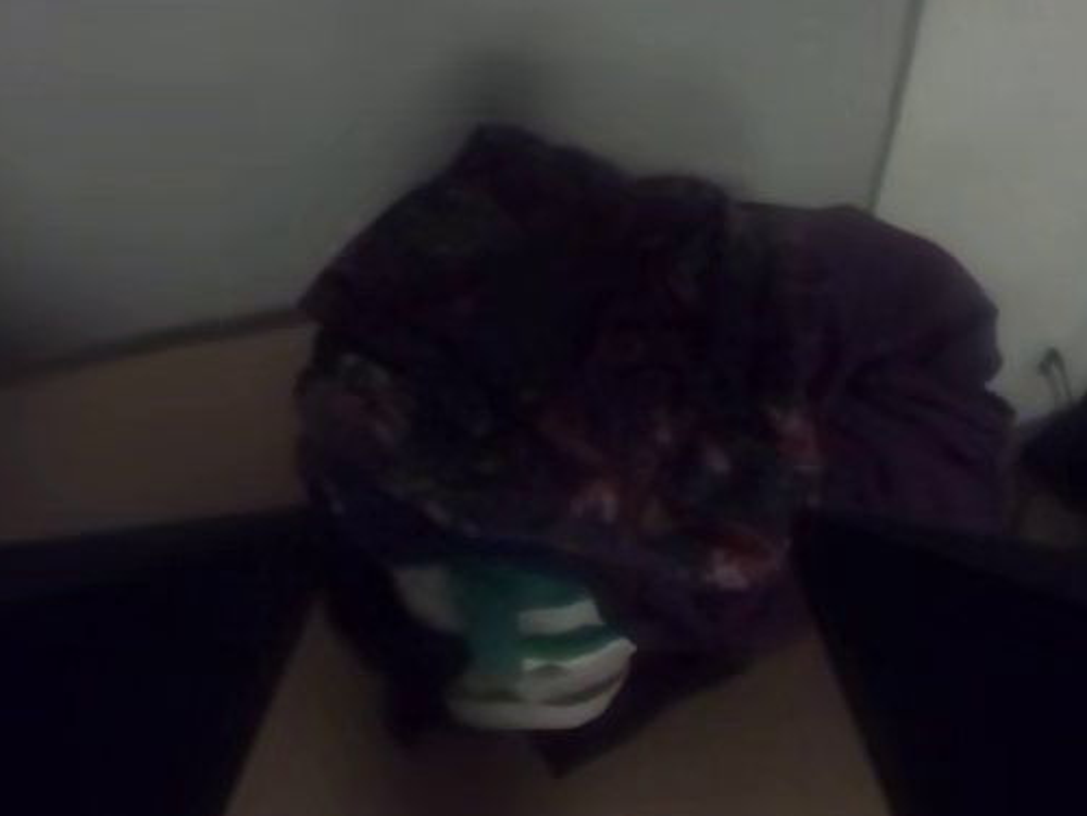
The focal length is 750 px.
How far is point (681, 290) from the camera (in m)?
0.257
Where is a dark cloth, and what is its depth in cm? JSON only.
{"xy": [635, 362], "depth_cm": 25.7}
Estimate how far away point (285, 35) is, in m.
0.555
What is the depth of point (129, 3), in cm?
49.1
